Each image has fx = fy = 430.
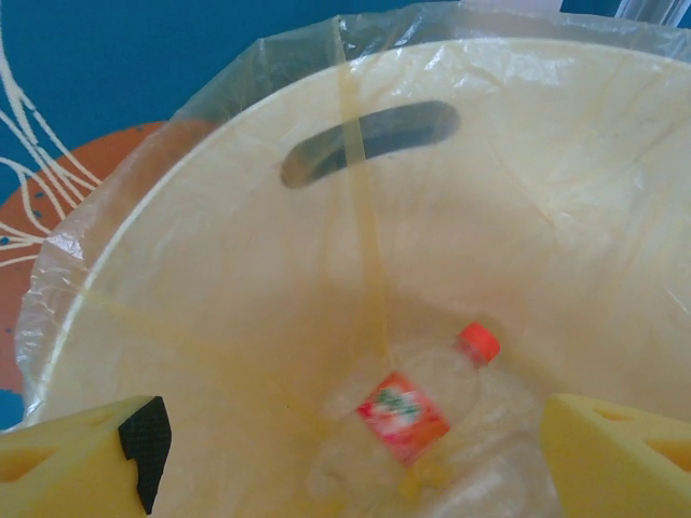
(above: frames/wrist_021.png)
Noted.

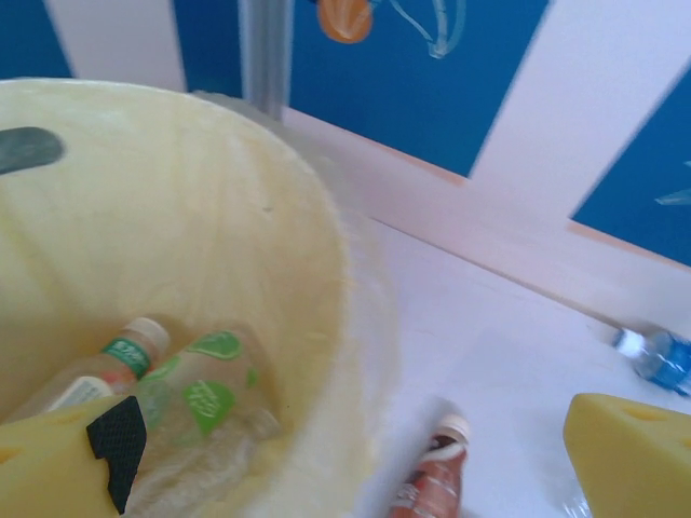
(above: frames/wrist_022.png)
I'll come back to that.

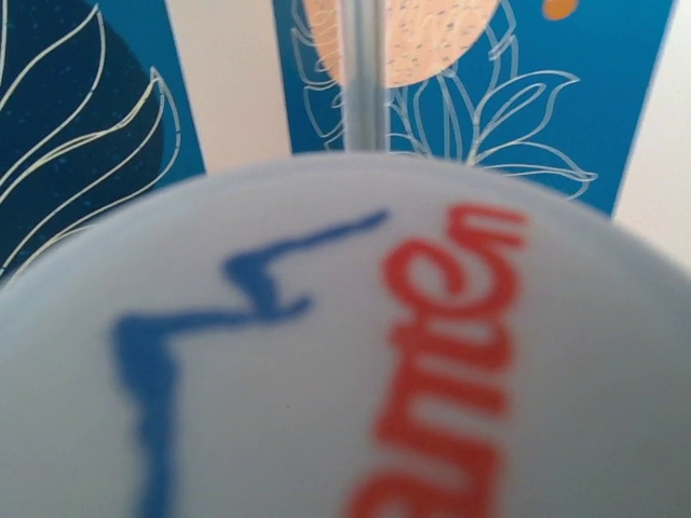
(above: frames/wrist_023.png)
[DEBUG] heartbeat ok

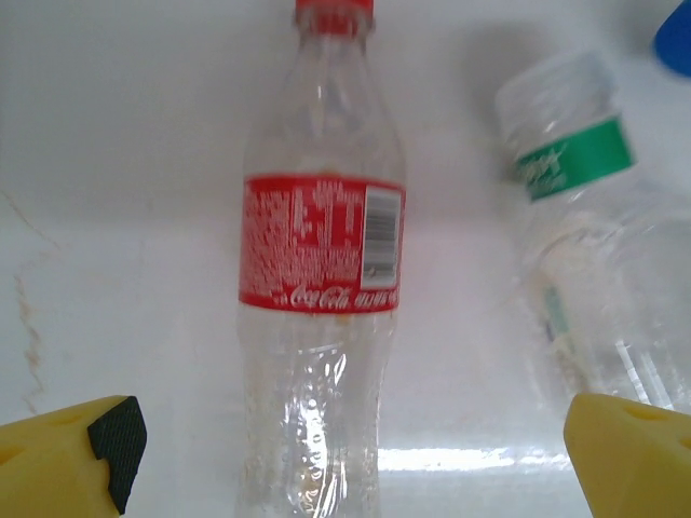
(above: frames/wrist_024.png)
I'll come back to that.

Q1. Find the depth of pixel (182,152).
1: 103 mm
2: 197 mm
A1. 2: 197 mm

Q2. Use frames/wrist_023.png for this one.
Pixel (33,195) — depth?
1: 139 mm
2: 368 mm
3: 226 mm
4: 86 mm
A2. 3: 226 mm

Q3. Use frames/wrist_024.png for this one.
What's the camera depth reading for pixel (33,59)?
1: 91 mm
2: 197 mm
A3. 2: 197 mm

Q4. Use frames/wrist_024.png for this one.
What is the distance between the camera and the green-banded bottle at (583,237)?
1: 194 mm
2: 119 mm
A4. 1: 194 mm

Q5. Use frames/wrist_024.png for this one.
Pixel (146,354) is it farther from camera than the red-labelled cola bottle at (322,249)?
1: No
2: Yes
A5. 2: Yes

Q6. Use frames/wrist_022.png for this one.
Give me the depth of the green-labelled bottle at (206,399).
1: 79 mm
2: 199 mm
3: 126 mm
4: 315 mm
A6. 4: 315 mm

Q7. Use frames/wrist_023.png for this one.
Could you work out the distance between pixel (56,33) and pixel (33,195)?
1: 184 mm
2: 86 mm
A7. 2: 86 mm

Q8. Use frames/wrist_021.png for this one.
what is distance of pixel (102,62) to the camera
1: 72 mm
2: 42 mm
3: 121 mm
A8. 3: 121 mm

